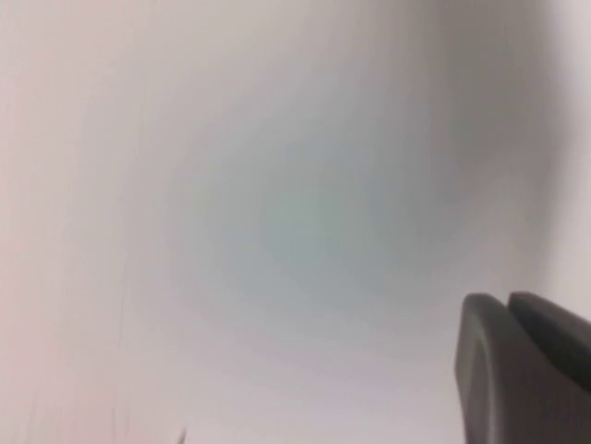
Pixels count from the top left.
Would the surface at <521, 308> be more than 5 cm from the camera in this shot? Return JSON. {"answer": true}
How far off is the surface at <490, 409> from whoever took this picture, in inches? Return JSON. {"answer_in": 3.0}
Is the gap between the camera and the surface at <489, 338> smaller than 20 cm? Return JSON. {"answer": true}
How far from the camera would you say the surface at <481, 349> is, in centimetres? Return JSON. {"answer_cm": 9.5}
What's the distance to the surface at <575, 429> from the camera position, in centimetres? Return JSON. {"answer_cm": 6.9}
